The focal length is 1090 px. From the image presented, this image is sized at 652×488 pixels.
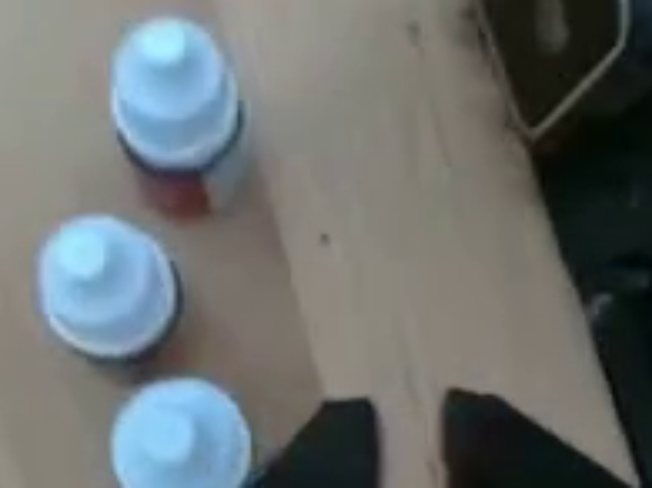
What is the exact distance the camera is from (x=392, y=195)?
0.599 feet

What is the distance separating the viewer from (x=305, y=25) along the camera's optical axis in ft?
0.623

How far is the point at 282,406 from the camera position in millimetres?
172

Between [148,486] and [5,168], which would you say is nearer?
[148,486]

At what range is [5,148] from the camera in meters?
0.180

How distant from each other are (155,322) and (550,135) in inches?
2.67

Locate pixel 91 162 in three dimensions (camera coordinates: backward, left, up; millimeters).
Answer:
(-181, 39, 14)

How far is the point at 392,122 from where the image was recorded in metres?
0.186

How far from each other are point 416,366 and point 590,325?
1.17 inches

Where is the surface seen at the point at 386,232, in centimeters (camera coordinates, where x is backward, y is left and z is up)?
(-18.1, -1.0, 0.2)

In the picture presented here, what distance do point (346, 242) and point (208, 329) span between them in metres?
0.027

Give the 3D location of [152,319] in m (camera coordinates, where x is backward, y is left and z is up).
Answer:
(-0.139, 0.023, -0.010)

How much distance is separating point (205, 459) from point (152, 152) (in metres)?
0.045

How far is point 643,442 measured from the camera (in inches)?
6.88

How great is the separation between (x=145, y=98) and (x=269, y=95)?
0.158ft

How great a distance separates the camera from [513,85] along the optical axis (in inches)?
6.87

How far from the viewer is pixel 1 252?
0.176 meters

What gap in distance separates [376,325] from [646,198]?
50 mm

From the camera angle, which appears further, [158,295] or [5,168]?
[5,168]

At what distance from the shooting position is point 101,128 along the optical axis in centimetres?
18.2
